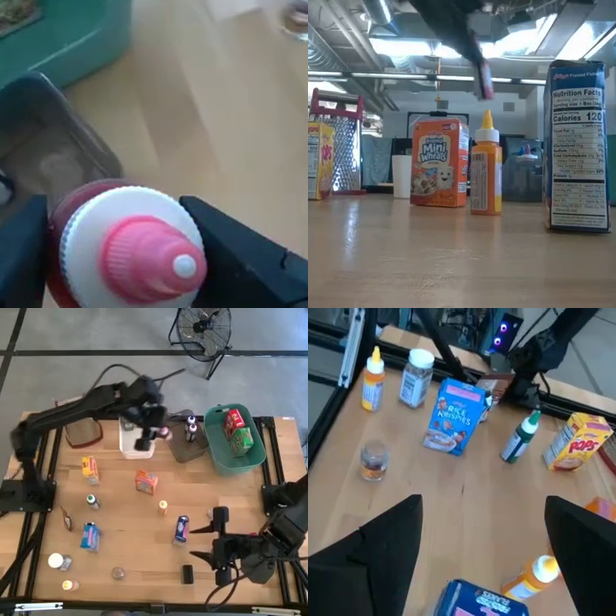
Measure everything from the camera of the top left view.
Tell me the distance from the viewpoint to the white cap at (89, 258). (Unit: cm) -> 7.8
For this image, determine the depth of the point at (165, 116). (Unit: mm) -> 407
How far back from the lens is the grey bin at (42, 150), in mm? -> 403
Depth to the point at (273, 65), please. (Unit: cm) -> 41.7
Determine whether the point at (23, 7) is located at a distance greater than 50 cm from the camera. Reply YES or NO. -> NO
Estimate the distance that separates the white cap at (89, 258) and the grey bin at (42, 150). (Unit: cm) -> 33.9
